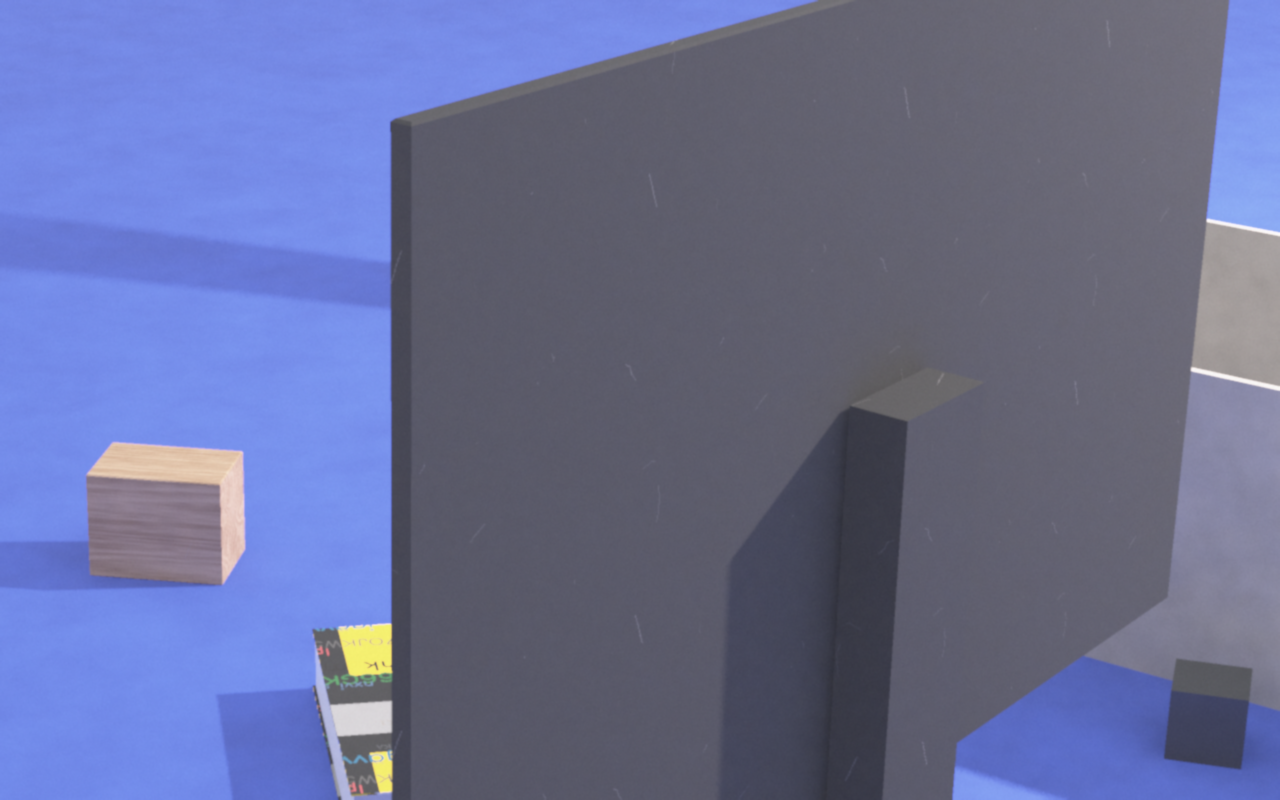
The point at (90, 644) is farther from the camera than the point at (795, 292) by 0.5 m.
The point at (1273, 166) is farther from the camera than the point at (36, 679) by 1.0 m.
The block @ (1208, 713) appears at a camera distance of 1.4 m.
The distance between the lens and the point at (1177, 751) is 1.4 m.
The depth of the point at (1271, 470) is 1.4 m.
